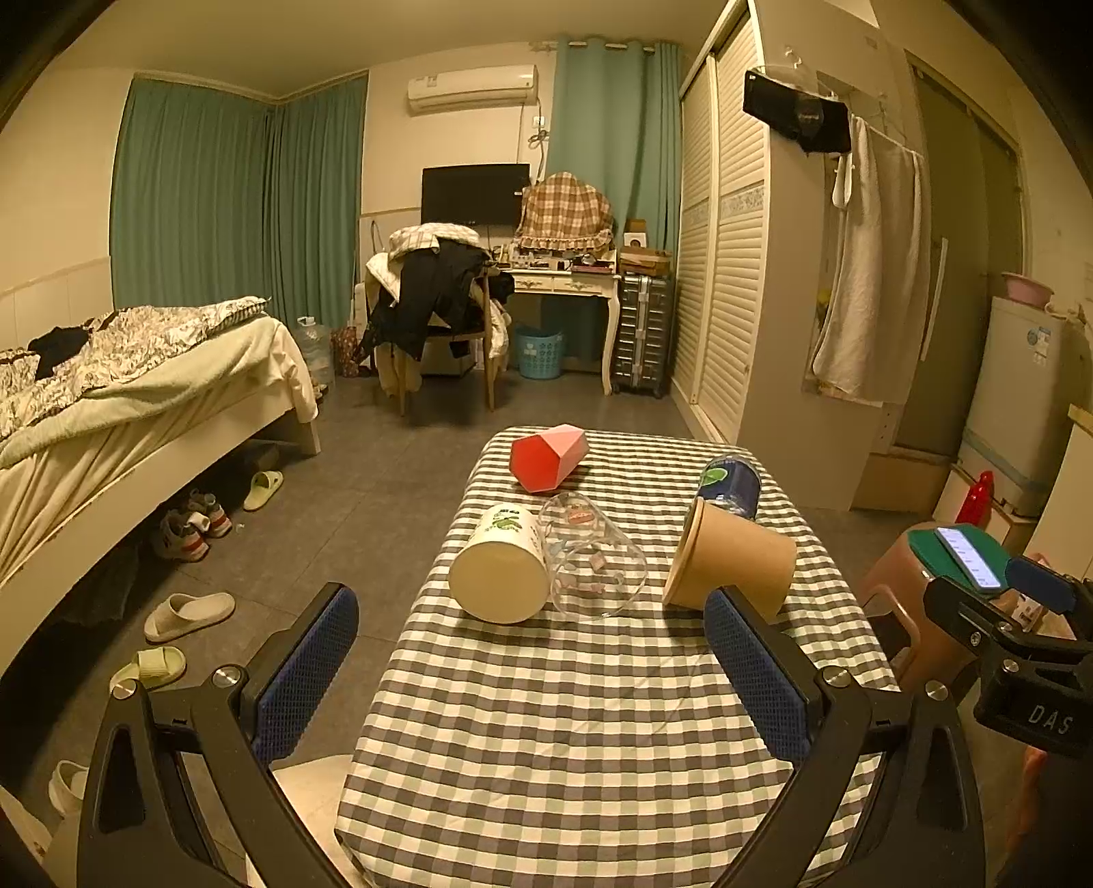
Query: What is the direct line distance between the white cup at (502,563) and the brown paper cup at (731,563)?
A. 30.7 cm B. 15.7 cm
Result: B
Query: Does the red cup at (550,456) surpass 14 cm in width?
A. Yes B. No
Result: B
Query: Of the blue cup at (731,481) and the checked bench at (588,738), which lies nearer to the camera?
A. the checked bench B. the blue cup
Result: A
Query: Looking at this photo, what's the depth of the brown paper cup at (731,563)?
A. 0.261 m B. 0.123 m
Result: A
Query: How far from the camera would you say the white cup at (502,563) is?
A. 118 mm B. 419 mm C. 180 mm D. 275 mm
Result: D
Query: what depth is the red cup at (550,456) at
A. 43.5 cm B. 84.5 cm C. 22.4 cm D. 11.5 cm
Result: A
